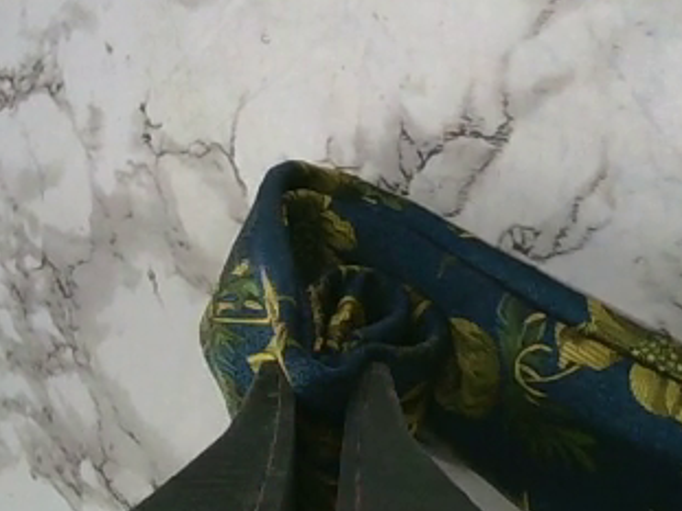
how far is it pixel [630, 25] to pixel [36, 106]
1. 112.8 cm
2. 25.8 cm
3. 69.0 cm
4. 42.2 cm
2
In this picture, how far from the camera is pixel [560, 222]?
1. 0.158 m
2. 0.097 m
1
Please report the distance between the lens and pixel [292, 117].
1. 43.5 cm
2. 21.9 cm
2
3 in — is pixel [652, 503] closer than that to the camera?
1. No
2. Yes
1
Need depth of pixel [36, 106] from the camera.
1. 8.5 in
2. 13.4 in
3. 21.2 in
2
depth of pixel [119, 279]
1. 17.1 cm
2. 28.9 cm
2
